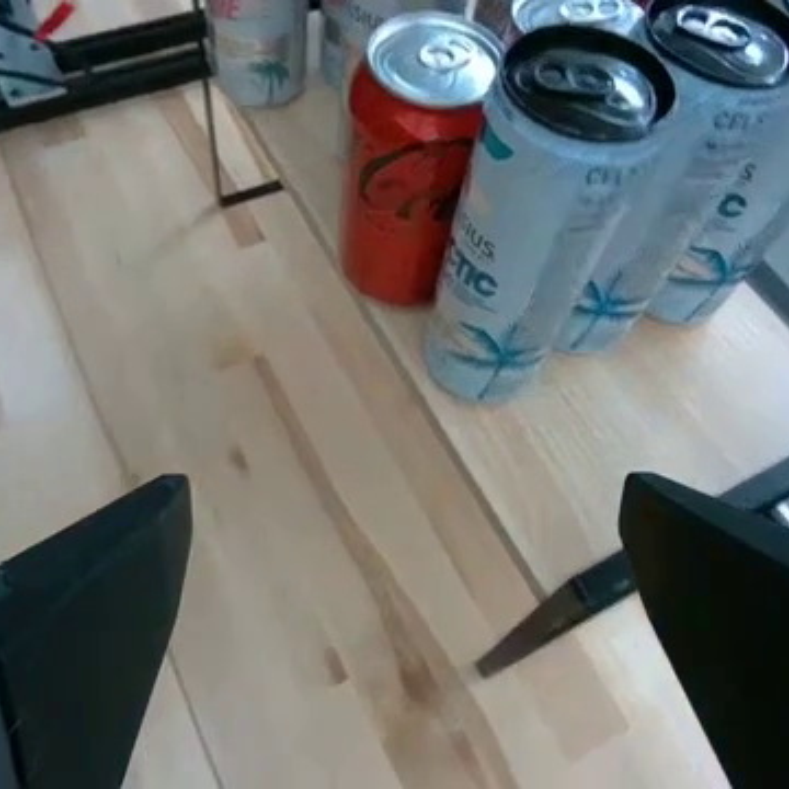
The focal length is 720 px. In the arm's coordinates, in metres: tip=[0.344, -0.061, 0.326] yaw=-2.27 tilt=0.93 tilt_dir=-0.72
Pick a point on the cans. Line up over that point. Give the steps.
Cans: at (538, 198)
Going straight down, the gripper lands at: (361, 751)
Gap right in the picture ≈ 0.046 m
Gap up in the picture ≈ 0.127 m
Picture right, in the arm's axes = (cos(yaw), sin(yaw)) = (cos(-2.27), sin(-2.27)) = (-0.644, -0.765)
Picture up, in the arm's axes = (-sin(yaw), cos(yaw)) = (0.765, -0.644)
Move = gap right · picture right + gap up · picture up = 0.046 · (-0.644, -0.765) + 0.127 · (0.765, -0.644) = (0.068, -0.117) m
Goal = tip + move = (0.344, -0.061) + (0.068, -0.117) = (0.412, -0.178) m
Distance to move = √(0.068² + (-0.117)²) = 0.135 m
Lined up to begin with (within 0.02 m)? 0.135 ≥ 0.02, so no
